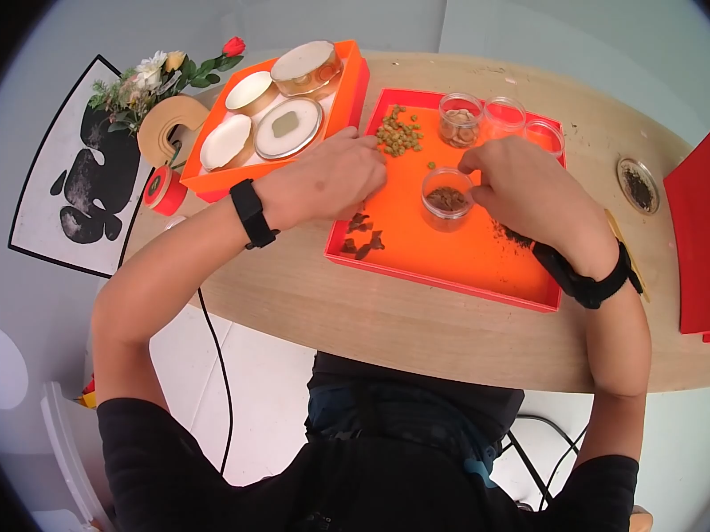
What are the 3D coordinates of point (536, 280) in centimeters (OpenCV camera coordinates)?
(23.1, 1.8, 29.4)

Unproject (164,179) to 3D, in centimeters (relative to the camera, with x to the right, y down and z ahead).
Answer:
(-40.6, -18.4, 45.4)

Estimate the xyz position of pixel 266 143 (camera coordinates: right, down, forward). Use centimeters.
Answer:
(-13.0, -17.8, 35.4)

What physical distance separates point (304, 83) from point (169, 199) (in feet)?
1.279

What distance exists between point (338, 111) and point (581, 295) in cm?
36.3

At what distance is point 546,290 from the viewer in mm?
287

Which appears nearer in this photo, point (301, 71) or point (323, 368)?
point (301, 71)

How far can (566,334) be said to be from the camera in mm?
272

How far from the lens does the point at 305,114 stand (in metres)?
0.348

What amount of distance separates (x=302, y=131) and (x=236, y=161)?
128 mm

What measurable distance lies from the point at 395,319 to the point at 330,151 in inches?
8.41

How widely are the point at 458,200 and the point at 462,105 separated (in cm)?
17.2

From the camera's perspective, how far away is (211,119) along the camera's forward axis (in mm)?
421

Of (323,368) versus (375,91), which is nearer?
(375,91)

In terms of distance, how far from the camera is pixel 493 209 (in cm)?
21.0

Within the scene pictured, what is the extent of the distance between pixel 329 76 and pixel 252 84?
17.3cm

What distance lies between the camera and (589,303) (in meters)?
0.163

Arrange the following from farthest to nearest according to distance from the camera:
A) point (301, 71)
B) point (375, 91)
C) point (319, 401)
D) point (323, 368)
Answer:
point (323, 368) → point (319, 401) → point (375, 91) → point (301, 71)

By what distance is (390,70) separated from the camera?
0.441 m

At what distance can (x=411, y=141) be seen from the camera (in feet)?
1.216

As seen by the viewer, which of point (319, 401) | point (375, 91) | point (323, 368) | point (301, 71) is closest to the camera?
point (301, 71)

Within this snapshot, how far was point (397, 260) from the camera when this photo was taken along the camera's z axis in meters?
0.348
